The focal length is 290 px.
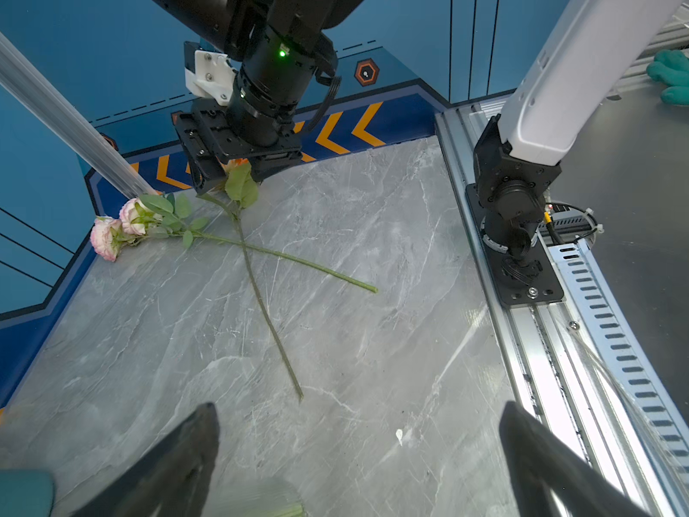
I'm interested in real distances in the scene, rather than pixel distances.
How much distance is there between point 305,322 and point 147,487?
342 mm

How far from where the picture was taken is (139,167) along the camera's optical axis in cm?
71.6

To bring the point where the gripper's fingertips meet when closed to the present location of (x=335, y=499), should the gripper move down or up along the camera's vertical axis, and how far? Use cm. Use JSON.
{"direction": "down", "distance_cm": 17.3}

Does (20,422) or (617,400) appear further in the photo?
(20,422)

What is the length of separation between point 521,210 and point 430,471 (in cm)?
26.0

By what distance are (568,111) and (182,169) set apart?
29.79 inches

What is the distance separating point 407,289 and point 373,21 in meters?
0.42

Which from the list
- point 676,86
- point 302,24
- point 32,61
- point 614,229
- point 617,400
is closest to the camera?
point 302,24

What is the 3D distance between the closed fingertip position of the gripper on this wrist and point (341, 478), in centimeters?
25.9

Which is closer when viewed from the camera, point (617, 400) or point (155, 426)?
point (617, 400)

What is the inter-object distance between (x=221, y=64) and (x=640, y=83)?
68.5cm

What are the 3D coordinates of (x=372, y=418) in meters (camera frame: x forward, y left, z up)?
(0.320, -0.031, -0.164)

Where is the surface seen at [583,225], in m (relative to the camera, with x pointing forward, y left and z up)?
(0.369, -0.320, 0.041)

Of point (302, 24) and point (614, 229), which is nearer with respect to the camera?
point (302, 24)

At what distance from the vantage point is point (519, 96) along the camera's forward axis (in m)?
0.25

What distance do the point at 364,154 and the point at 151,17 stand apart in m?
0.41

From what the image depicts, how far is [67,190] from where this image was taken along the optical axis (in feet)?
2.04

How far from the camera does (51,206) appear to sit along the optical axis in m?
0.59

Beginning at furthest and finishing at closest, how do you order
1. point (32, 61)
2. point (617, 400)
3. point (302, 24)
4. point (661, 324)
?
point (32, 61), point (661, 324), point (617, 400), point (302, 24)

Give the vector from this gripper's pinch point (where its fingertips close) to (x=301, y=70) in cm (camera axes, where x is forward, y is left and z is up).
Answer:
(15.3, 4.1, 20.0)

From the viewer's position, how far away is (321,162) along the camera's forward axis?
0.60 metres

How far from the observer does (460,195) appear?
454mm

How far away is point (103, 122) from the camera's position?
63.1 centimetres

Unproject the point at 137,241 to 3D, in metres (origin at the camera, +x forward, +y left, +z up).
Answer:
(0.603, 0.413, 0.032)

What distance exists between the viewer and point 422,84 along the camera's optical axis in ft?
1.78

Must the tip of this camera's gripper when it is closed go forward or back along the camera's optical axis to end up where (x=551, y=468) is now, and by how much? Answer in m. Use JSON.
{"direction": "back", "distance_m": 0.025}

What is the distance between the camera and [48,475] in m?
0.38
